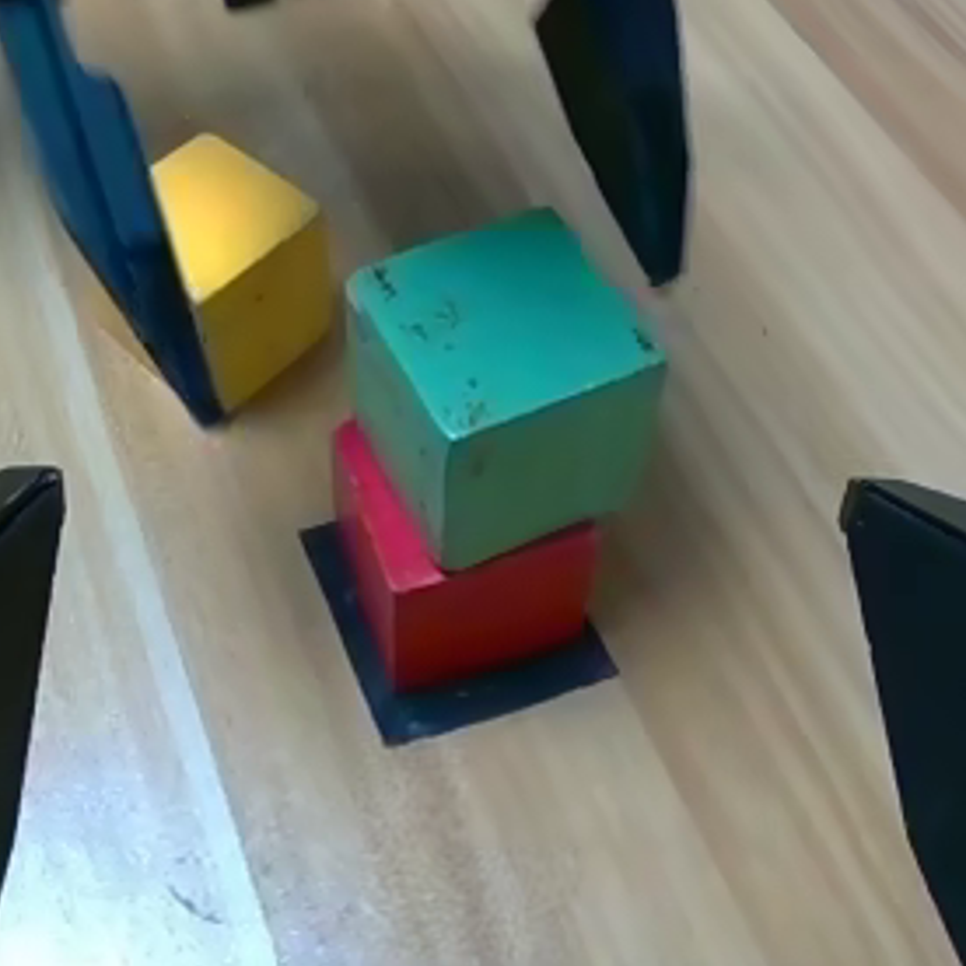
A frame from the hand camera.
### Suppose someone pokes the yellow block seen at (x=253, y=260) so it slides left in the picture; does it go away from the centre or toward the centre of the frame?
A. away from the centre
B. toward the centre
A

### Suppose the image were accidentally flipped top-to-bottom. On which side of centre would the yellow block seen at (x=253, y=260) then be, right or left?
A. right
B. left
B

